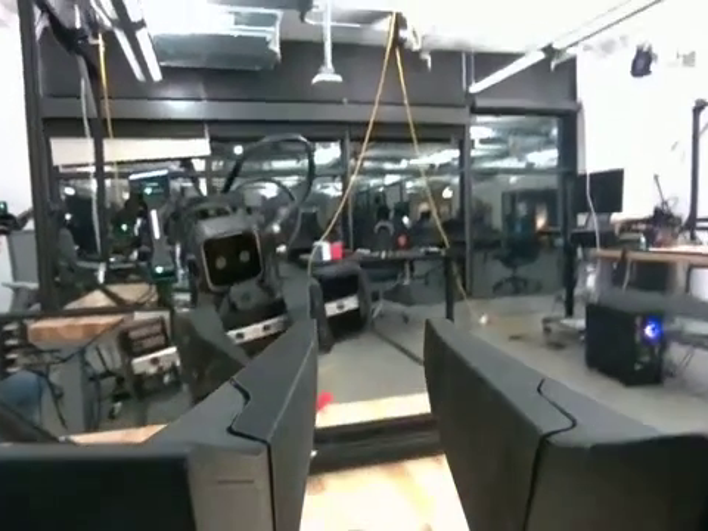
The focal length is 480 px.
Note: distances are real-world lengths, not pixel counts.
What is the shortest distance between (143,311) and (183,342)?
1.231 m

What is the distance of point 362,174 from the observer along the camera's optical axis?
4793 mm

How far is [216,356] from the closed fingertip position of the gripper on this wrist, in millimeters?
219

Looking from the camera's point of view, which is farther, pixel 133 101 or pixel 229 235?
pixel 133 101

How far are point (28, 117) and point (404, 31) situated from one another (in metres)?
3.601

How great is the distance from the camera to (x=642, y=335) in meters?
2.940

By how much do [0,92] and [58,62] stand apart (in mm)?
586

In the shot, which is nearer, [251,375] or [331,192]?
[251,375]

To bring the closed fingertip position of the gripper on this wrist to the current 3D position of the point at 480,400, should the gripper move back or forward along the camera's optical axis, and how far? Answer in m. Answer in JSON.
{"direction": "back", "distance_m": 0.035}

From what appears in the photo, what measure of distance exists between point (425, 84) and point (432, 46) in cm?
36.2

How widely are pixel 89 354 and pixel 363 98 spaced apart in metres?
3.989

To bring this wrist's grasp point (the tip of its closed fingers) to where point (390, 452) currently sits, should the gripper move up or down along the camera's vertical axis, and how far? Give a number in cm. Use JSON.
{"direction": "down", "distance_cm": 18.8}

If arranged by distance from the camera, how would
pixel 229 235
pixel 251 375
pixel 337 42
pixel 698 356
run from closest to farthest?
pixel 251 375 → pixel 229 235 → pixel 698 356 → pixel 337 42

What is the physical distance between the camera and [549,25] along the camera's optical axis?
164.35 inches

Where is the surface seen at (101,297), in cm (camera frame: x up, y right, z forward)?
(-11.1, -89.1, 164.6)

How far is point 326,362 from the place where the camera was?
11.860 feet

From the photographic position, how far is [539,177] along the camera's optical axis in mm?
5166

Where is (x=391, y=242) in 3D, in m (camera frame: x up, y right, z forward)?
(0.224, 0.359, 4.679)

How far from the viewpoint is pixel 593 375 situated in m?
3.175

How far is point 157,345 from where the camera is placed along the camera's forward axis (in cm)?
32.6

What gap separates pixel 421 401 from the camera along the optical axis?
68.7 cm

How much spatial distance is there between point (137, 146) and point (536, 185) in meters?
4.044

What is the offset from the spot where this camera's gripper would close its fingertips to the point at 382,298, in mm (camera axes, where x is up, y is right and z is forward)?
(-315, 279, 4771)

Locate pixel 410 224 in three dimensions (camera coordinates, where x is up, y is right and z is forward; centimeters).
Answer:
(41.6, 57.2, 492.1)

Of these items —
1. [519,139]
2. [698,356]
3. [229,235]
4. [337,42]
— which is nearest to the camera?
[229,235]

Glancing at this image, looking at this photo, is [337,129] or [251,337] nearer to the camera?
[251,337]

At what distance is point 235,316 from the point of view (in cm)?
34.6
